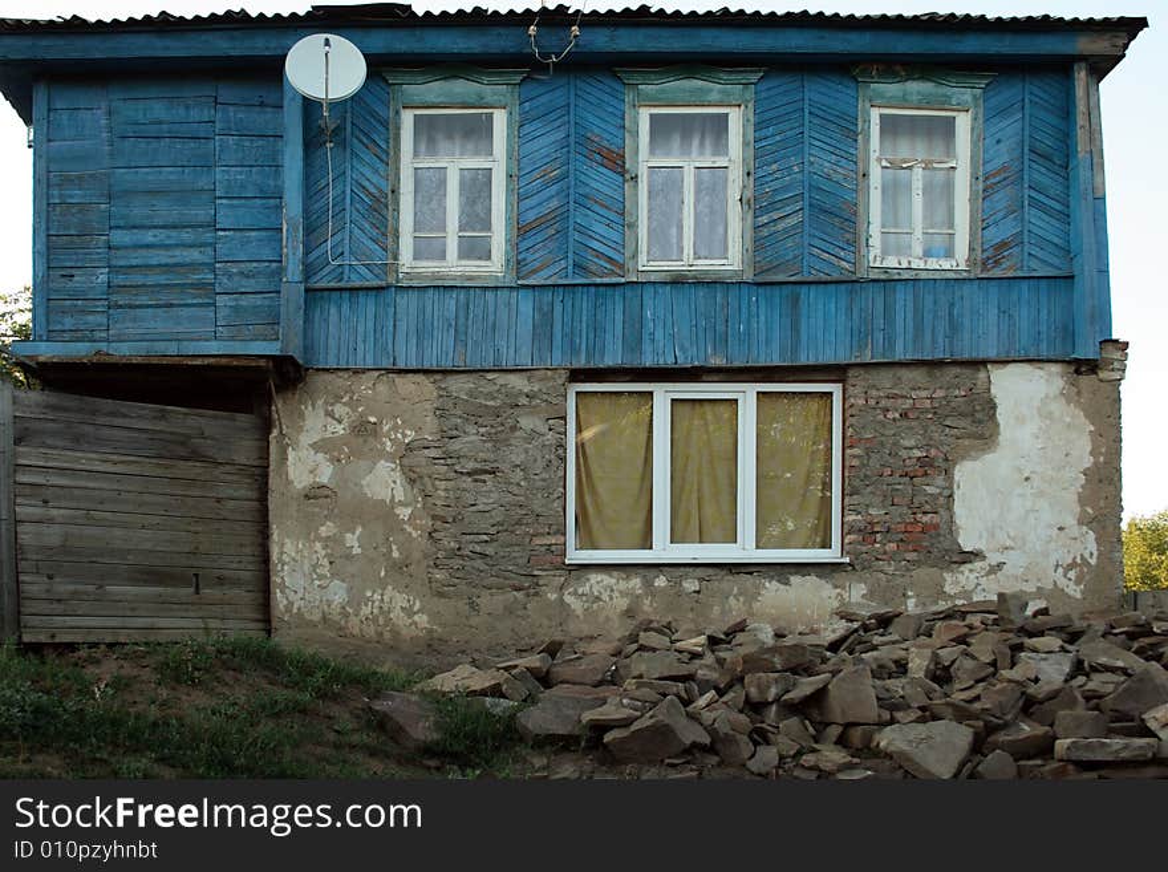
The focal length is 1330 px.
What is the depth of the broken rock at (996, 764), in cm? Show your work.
Opposite edges: (972, 771), (1019, 770)
Physical span ≈ 28.0 cm
Span in pixels = √((1019 − 972)² + (771 − 770)²) = 47 px
Depth = focal length × physical span / span in pixels = 1330 × 28.0 / 47 = 792.3 cm
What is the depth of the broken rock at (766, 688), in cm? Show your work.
Opposite edges: (743, 685), (794, 683)
Physical span ≈ 34.2 cm
Span in pixels = √((794 − 743)² + (685 − 683)²) = 51 px
Depth = focal length × physical span / span in pixels = 1330 × 34.2 / 51 = 891.9 cm
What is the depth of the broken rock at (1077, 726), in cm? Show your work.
Opposite edges: (1053, 726), (1107, 724)
Physical span ≈ 33.1 cm
Span in pixels = √((1107 − 1053)² + (726 − 724)²) = 54 px
Depth = focal length × physical span / span in pixels = 1330 × 33.1 / 54 = 815.2 cm
